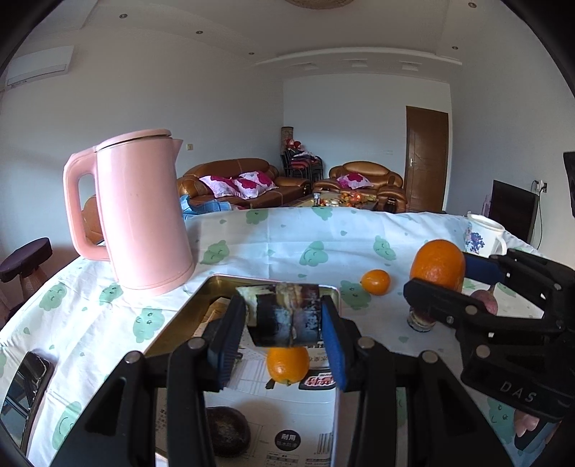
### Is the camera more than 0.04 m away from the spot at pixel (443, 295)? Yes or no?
Yes.

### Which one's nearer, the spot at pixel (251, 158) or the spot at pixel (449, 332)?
The spot at pixel (449, 332) is in front.

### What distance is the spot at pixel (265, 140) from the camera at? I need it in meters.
The camera is 3.88 m from the spot at pixel (265, 140).

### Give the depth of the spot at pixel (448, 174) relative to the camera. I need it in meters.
The spot at pixel (448, 174) sits about 3.15 m away.

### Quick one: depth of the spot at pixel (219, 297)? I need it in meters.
Around 0.26 m.

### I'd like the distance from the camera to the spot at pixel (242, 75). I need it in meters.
2.91 m.

